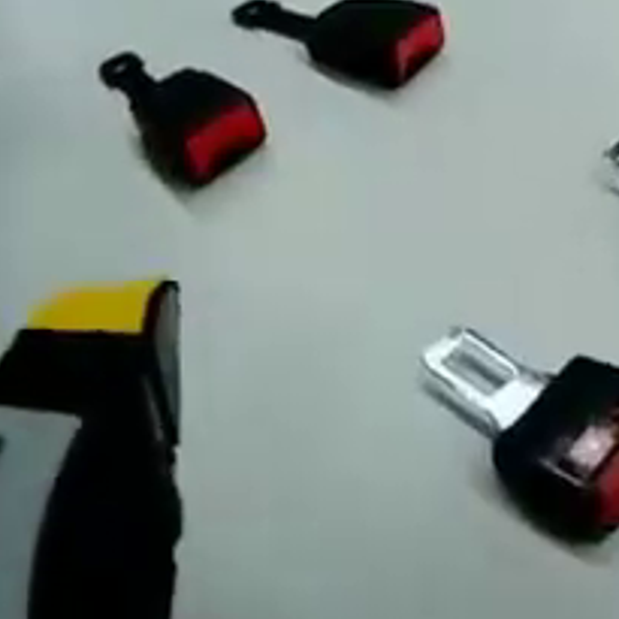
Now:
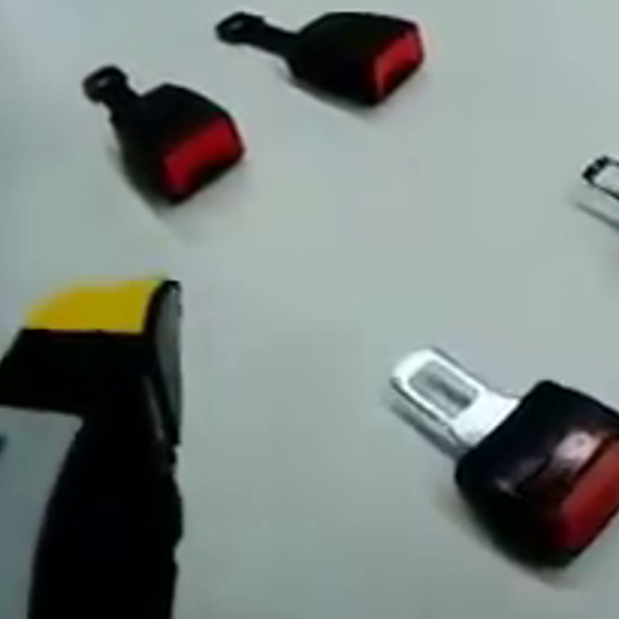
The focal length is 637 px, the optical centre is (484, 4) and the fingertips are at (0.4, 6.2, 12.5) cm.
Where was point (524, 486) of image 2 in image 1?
[562, 462]
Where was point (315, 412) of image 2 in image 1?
[345, 394]
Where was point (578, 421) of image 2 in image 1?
[613, 396]
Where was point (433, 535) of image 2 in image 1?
[467, 515]
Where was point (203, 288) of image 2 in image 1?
[207, 285]
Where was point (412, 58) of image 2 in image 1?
[433, 42]
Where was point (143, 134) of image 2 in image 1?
[163, 119]
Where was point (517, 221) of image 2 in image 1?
[541, 203]
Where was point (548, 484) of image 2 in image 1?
[584, 459]
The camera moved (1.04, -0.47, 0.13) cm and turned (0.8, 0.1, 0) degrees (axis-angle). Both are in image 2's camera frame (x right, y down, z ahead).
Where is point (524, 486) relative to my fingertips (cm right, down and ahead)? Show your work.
Same point in image 1: (562, 462)
Lens distortion: too large to triangulate
Depth ~ 14.0 cm
Right of the camera ~ 1.1 cm
Down from the camera ~ 13.4 cm
Offset = (right, down, depth) - fingertips = (1.1, 13.4, 14.0) - (0.4, 6.2, 12.5) = (0.7, 7.2, 1.5) cm
Between the fingers? no
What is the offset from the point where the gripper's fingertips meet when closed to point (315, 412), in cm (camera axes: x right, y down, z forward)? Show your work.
Same point in image 1: (345, 394)
Lens distortion: too large to triangulate
Depth ~ 18.3 cm
Right of the camera ~ -5.9 cm
Down from the camera ~ 14.2 cm
Offset = (right, down, depth) - fingertips = (-5.9, 14.2, 18.3) - (0.4, 6.2, 12.5) = (-6.3, 8.0, 5.8) cm
Between the fingers? no
